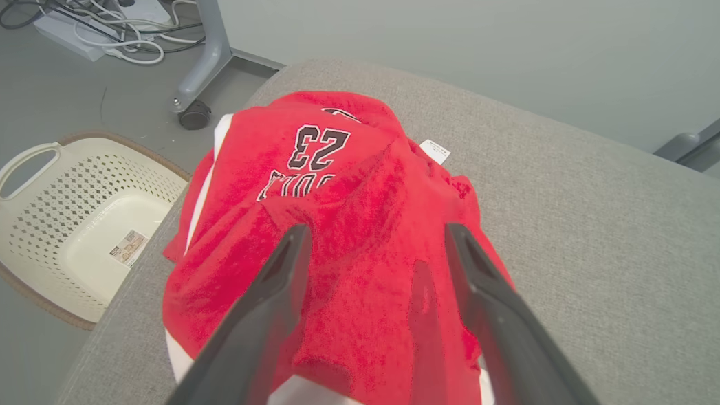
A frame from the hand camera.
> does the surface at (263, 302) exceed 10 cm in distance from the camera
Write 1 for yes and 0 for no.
0
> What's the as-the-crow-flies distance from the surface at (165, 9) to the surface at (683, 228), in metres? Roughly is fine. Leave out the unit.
1.23
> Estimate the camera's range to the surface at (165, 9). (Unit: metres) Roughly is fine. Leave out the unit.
0.98
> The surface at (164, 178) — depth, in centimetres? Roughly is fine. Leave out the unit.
57
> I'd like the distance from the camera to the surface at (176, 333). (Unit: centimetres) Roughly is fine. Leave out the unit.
20
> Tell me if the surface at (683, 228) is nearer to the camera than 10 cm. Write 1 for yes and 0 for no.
0
